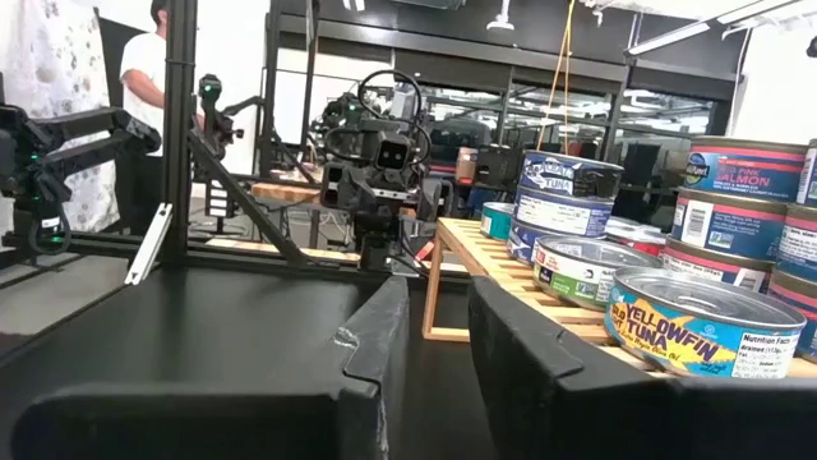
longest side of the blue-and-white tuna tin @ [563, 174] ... 8.4 cm
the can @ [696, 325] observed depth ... 19.2 cm
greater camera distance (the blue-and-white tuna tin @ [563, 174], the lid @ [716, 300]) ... the blue-and-white tuna tin
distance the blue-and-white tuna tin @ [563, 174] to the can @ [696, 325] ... 18.5 cm
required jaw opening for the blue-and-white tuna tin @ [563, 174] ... 3.1 cm
